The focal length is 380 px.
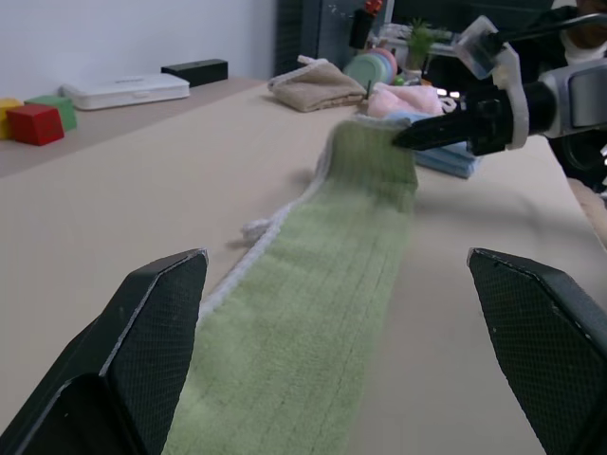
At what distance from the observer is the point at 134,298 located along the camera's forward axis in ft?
0.22

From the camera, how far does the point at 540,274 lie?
2.88 inches

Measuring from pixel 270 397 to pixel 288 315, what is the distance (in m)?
0.06

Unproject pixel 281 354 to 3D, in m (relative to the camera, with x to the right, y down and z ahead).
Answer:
(-0.012, 0.070, 0.208)

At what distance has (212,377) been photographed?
19.2 centimetres

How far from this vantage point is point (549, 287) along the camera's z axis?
2.72 inches

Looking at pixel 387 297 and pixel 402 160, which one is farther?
pixel 402 160

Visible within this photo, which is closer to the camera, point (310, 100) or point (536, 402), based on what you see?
point (536, 402)

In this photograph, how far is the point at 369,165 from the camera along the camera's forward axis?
0.41 metres

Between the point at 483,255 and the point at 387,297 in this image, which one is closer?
the point at 483,255

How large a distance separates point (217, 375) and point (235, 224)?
0.516 feet

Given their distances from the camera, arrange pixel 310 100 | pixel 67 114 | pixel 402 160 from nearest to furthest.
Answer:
pixel 402 160 → pixel 67 114 → pixel 310 100

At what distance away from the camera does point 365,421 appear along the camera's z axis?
0.606 feet

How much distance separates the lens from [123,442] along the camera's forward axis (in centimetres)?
6.1

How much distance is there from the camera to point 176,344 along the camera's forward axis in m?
0.08

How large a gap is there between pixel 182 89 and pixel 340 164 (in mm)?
418

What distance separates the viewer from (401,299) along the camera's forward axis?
26.5 cm

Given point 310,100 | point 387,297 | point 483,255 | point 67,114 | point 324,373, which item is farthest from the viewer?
point 310,100

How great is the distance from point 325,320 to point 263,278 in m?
0.06

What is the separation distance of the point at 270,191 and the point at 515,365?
1.068 feet

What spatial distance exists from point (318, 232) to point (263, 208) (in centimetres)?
6.6

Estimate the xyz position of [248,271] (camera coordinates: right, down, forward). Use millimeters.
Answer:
(-39, 30, 269)

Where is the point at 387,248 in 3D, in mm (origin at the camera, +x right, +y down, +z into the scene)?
(71, 16, 314)
